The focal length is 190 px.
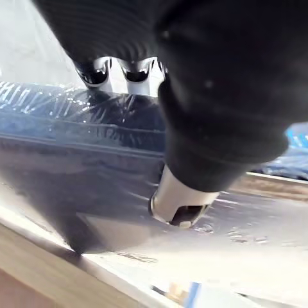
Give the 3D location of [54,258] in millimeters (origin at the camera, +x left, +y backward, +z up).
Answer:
(87, -174, -92)

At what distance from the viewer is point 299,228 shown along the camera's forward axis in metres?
0.077

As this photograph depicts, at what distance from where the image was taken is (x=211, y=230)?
96mm

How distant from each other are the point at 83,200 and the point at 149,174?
0.056 meters

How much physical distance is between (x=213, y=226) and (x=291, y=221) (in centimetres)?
3.2

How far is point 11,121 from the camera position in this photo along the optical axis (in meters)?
0.089

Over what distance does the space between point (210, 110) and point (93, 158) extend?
0.052m

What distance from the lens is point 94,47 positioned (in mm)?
70

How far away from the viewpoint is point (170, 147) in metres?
0.061

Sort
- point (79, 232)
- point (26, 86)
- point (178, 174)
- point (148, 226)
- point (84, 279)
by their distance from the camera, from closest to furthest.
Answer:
point (178, 174), point (26, 86), point (148, 226), point (79, 232), point (84, 279)

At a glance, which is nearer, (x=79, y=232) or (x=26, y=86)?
(x=26, y=86)

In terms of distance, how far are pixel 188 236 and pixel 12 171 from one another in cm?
9.9

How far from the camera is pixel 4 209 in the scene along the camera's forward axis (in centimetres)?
15.1

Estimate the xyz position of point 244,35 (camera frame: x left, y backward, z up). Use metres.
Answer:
(-0.019, -0.041, 0.025)

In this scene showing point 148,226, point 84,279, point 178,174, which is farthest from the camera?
point 84,279

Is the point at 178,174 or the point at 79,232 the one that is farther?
the point at 79,232

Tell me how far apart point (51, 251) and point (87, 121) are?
149 mm

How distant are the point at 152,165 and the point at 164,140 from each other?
10 millimetres

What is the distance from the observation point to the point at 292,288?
0.433 ft

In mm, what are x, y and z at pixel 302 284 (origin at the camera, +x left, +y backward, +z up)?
(-100, -123, -88)

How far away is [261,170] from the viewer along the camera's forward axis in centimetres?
7.5

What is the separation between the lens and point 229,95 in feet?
0.159

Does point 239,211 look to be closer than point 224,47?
No
